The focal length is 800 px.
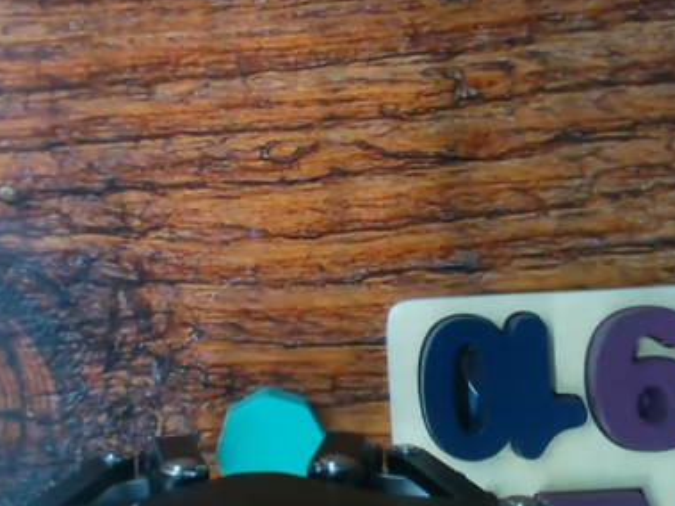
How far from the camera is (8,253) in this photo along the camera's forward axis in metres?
0.270

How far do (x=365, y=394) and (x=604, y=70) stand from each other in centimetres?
13.9

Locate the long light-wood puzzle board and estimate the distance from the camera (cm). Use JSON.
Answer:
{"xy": [408, 342], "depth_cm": 27.4}

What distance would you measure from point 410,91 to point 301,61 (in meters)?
0.039

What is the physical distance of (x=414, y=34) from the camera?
11.00 inches

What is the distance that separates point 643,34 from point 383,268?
120 millimetres

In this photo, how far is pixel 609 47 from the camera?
0.933 ft

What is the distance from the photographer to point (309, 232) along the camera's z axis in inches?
10.94

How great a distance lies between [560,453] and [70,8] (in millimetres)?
224

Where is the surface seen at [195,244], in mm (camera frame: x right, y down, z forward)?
(-49, -3, 275)

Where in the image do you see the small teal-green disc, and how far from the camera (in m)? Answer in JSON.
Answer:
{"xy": [269, 432], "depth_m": 0.247}

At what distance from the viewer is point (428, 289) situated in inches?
11.08

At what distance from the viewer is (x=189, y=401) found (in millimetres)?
276

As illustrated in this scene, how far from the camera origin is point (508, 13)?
11.09 inches

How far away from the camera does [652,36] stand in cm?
28.5

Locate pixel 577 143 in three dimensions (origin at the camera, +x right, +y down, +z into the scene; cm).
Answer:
(8.3, -3.8, 28.4)
